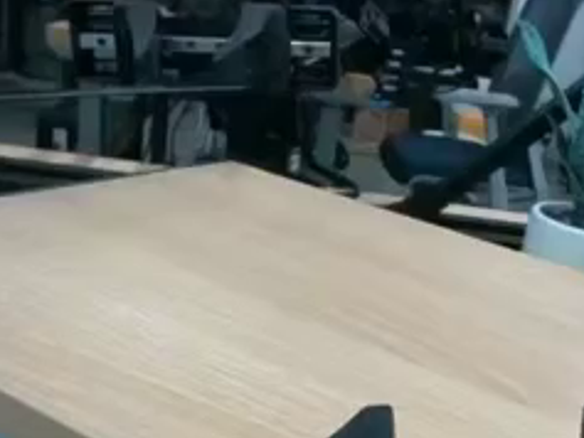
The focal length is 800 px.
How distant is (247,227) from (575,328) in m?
0.118

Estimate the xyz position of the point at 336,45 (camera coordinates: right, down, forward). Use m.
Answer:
(0.034, -0.123, 0.589)

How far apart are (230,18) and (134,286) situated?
1.292 feet

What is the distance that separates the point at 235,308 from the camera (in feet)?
0.722

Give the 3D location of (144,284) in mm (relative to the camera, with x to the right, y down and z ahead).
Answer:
(-40, 18, 228)

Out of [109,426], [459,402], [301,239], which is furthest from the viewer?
[301,239]

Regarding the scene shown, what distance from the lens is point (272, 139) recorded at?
733mm

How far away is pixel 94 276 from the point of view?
230 millimetres

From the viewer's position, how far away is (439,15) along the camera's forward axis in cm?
259.7

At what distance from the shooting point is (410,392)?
18.4 centimetres

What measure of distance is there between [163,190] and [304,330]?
0.123m

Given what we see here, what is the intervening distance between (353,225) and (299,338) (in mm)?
107

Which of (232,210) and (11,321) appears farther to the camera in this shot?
(232,210)

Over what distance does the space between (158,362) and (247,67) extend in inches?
15.19

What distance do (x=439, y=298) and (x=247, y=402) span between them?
93 millimetres

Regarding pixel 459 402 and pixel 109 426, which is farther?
pixel 459 402

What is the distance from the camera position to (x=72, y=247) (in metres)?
0.248

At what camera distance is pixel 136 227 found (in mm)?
273

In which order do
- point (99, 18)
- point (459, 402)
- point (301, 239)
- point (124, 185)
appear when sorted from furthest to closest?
point (99, 18) → point (124, 185) → point (301, 239) → point (459, 402)

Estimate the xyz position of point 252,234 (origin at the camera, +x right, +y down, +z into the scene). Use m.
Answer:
(-0.013, 0.006, 0.279)

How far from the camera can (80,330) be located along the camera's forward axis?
7.77 inches

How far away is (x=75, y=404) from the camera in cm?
16.5
